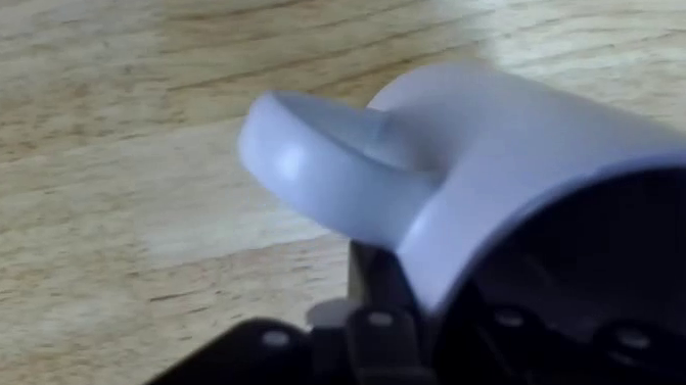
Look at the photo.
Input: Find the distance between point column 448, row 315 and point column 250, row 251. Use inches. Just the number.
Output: 5.8
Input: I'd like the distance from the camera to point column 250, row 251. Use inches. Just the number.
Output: 11.0
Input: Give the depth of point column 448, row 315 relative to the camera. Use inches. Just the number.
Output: 5.5
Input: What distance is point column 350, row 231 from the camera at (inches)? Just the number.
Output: 6.2
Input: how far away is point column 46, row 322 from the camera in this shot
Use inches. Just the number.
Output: 10.7
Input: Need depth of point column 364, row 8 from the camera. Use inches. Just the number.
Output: 10.1
